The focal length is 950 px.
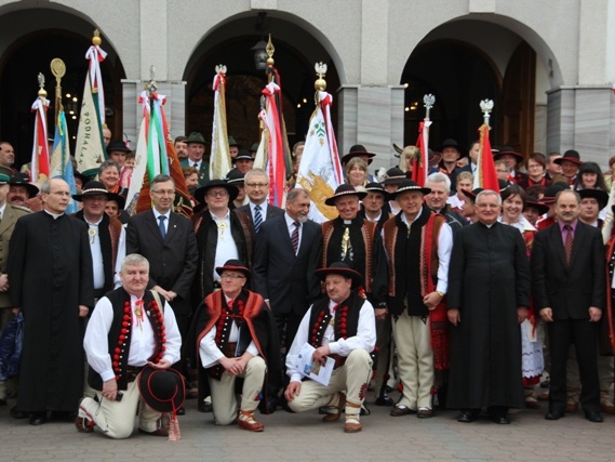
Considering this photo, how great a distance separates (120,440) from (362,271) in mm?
2533

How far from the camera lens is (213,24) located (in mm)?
14540

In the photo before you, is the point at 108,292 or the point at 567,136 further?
the point at 567,136

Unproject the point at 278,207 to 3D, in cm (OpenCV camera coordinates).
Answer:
(-30, -24, 971)

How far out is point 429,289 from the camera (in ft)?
26.4

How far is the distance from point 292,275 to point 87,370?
1923mm

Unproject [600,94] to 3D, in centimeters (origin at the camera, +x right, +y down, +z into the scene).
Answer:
(458, -213, 1485)

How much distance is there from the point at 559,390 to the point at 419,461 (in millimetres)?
2094

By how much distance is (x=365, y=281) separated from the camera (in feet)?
27.1

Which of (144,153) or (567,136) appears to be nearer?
(144,153)

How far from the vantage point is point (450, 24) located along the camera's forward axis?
58.0 feet

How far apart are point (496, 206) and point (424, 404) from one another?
1.78 m

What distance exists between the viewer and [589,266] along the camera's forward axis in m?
8.11

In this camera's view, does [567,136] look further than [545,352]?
Yes

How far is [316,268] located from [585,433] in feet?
8.49

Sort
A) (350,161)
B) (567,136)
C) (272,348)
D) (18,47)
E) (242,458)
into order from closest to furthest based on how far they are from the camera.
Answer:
(242,458), (272,348), (350,161), (567,136), (18,47)

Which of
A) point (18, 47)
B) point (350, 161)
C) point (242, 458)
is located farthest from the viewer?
point (18, 47)

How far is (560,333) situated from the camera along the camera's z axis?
8.11 metres

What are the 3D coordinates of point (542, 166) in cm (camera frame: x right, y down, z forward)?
(291, -81, 1180)

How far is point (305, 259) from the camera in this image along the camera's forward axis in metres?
8.36

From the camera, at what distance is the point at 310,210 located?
9.67 metres

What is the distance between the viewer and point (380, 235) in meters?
8.29

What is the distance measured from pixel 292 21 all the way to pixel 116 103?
12.6 ft
